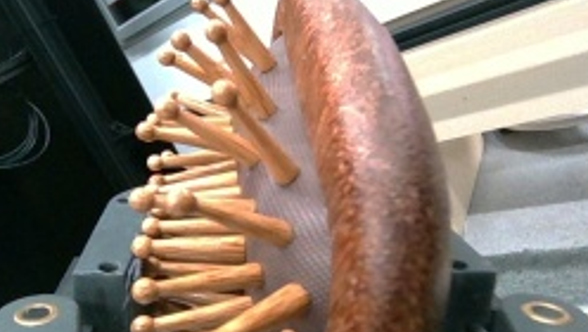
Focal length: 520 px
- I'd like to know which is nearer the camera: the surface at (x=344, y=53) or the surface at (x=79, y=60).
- The surface at (x=344, y=53)
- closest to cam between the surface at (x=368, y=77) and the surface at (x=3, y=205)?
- The surface at (x=368, y=77)
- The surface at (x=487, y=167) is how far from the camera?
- About 1.83 metres
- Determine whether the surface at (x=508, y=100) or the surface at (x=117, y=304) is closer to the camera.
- The surface at (x=117, y=304)
